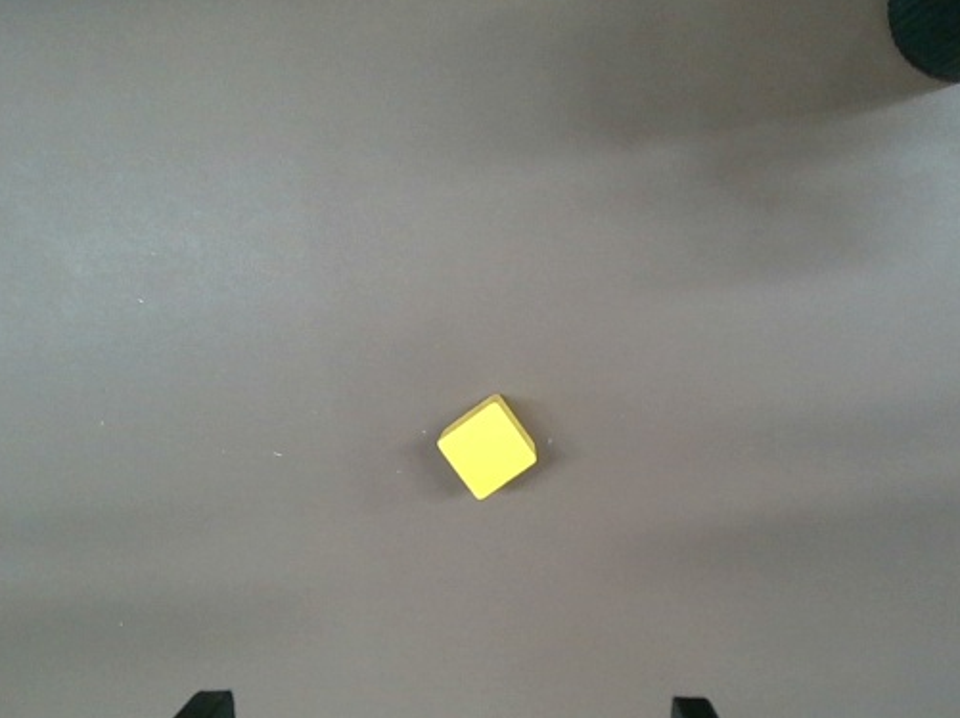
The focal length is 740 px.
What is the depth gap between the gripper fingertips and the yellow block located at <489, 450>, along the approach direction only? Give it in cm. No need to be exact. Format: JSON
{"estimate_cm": 33}
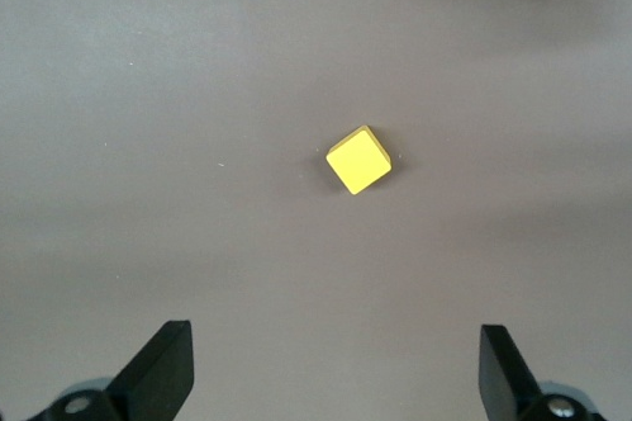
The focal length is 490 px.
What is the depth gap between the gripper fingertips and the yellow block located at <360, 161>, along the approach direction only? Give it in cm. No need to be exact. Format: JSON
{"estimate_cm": 33}
